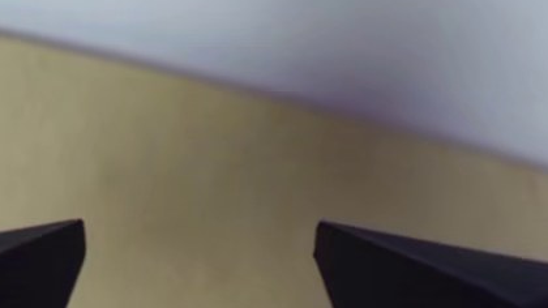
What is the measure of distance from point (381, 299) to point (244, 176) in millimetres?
143

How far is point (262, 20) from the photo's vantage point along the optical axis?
0.22 meters

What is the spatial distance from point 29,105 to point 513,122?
1.074 ft

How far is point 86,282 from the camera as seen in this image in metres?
0.16

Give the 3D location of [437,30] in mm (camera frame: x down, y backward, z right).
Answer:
(-66, -234, 93)

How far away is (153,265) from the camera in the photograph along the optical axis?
178mm

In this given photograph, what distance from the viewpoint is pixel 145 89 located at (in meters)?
0.22

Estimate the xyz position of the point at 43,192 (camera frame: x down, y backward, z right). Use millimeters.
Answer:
(18, -174, -97)

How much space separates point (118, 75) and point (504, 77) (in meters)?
0.24

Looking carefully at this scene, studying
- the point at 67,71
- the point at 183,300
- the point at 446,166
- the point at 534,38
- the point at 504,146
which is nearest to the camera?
the point at 183,300

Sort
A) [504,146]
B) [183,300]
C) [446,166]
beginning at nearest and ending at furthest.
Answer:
[183,300], [446,166], [504,146]

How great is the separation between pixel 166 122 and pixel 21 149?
7.1cm

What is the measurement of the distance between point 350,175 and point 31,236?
190mm

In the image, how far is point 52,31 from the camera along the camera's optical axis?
217 mm

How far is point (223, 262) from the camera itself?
0.19 meters

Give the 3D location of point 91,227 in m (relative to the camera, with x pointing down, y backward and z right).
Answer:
(0.032, -0.175, -0.074)

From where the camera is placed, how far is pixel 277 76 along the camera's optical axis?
261 mm

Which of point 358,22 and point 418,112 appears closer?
point 358,22

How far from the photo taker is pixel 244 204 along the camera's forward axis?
210mm

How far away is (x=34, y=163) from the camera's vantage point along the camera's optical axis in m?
0.18

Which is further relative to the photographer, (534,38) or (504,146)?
(504,146)

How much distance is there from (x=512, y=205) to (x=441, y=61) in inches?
4.63

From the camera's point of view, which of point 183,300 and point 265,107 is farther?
point 265,107
